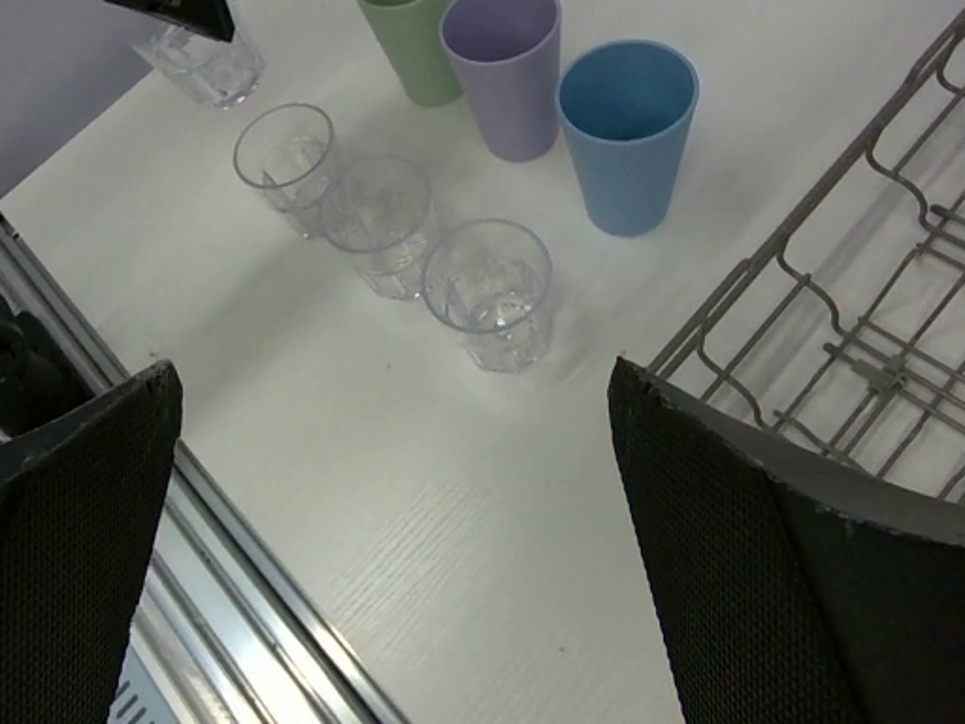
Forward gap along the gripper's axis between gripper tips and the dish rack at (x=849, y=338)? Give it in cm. 18.9 centimetres
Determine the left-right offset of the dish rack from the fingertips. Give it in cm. 29.1 centimetres to the right
